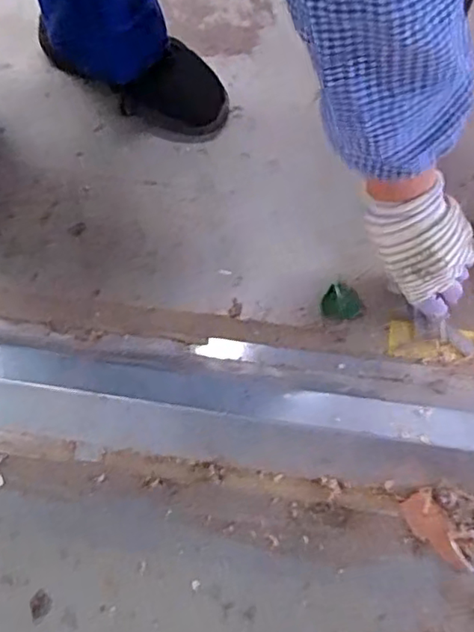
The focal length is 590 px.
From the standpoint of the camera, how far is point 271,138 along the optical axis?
0.674 metres

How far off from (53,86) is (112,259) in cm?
26.3

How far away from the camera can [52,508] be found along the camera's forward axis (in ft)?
1.604

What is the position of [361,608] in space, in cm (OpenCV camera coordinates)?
(9.6, 22.7, 45.9)

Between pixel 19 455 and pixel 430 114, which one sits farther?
pixel 19 455

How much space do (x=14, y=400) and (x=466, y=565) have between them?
0.395m

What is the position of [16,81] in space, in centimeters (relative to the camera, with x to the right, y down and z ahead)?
(-26.4, -28.1, 70.4)

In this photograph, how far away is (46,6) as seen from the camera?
0.563m

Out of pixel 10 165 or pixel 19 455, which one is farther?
pixel 10 165

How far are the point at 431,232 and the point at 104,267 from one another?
1.010 feet

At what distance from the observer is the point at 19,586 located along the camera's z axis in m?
0.461

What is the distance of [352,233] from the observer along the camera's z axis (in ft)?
1.995

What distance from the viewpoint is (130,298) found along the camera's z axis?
572 mm

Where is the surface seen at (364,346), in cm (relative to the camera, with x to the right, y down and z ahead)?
(11.8, 2.9, 55.8)

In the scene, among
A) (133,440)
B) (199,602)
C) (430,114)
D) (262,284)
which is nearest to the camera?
(430,114)

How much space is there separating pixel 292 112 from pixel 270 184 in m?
0.110

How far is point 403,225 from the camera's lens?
497mm

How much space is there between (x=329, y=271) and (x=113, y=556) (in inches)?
12.86

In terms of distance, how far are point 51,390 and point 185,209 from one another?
240 millimetres

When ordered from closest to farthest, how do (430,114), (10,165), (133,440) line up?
(430,114) < (133,440) < (10,165)

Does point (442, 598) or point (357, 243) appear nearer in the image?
point (442, 598)

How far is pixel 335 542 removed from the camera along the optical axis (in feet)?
1.568

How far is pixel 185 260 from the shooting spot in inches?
23.38
